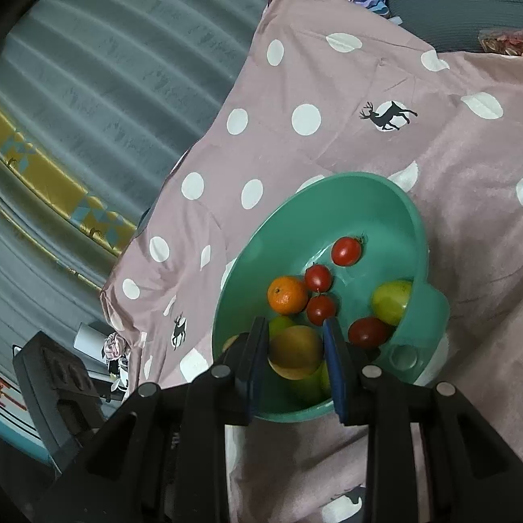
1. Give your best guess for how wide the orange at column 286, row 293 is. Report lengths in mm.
about 42 millimeters
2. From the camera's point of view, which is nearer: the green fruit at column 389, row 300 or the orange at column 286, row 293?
the green fruit
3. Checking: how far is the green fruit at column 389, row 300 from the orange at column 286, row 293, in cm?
about 11.1 centimeters
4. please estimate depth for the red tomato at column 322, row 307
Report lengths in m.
about 0.216 meters
